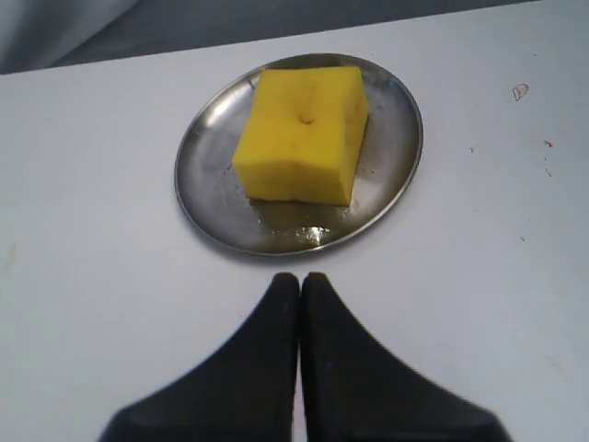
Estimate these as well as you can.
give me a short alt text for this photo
yellow block on a round metal plate

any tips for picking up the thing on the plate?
grip it gently by opposite sides

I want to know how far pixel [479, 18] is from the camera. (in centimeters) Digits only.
52.8

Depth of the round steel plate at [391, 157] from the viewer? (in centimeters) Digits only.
44.7

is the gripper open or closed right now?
the gripper looks closed, with its two dark fingers together.

